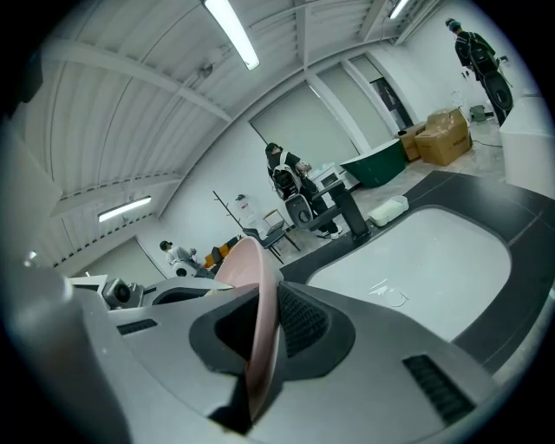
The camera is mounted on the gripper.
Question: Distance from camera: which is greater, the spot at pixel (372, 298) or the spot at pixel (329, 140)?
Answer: spot at pixel (329, 140)

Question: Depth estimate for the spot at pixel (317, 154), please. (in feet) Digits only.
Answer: 8.3

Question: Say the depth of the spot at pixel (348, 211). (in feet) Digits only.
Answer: 1.1

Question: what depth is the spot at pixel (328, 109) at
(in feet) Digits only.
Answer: 7.2

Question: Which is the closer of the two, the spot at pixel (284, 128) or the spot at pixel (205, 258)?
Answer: spot at pixel (284, 128)

